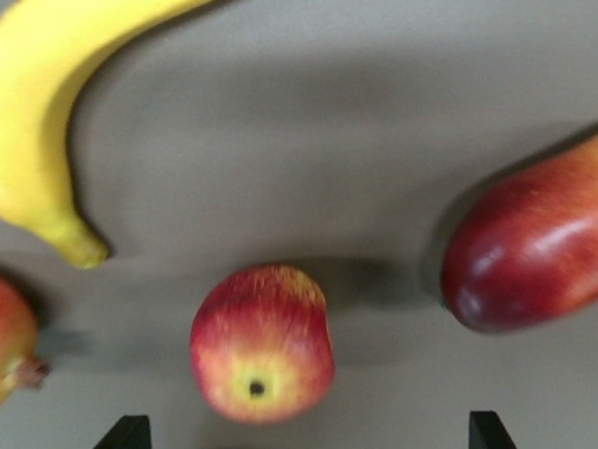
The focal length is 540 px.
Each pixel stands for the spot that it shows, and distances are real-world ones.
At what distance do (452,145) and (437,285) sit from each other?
7.6cm

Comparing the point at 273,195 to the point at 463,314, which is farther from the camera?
the point at 273,195

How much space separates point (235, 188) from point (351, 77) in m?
0.077

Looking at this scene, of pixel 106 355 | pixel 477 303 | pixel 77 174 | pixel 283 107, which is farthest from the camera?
pixel 106 355

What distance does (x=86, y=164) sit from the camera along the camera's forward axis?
0.876 ft

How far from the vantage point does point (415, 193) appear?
0.851ft

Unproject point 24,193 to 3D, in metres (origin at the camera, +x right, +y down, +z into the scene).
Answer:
(-0.119, -0.013, 0.245)

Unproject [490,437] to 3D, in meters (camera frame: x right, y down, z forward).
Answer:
(0.047, 0.052, 0.128)

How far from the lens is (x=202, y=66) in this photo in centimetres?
24.4

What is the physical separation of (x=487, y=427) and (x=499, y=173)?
149 mm

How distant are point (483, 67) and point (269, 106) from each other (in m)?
0.098

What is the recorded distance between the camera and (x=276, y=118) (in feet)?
0.822

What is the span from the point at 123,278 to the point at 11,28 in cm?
13.2

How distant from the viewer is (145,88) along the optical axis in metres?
0.250

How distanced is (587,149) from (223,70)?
162mm

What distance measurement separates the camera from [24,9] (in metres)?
0.205

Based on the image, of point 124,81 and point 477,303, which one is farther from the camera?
point 124,81

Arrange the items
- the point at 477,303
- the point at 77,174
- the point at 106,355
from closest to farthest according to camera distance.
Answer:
the point at 477,303 → the point at 77,174 → the point at 106,355

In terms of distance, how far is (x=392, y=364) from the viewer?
30.2 cm

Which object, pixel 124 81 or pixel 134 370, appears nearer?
pixel 124 81

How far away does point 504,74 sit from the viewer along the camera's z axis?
23.4cm

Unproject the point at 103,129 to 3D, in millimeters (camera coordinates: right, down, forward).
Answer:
(-91, -44, 260)

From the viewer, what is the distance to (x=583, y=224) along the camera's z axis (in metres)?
0.205
